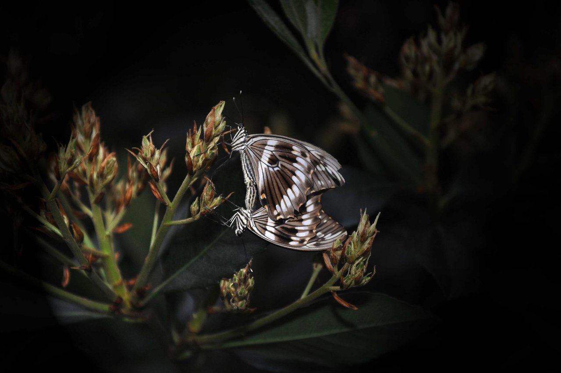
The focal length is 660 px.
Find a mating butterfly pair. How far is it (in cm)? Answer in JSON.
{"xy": [286, 191], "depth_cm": 31.7}
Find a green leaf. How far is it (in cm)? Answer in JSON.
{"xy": [339, 330], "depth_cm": 35.7}
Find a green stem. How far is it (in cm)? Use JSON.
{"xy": [263, 320], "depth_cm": 34.2}
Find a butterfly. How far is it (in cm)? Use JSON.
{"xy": [293, 228], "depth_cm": 31.0}
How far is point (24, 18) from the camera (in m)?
0.379
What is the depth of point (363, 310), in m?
0.346
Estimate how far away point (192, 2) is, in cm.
42.9
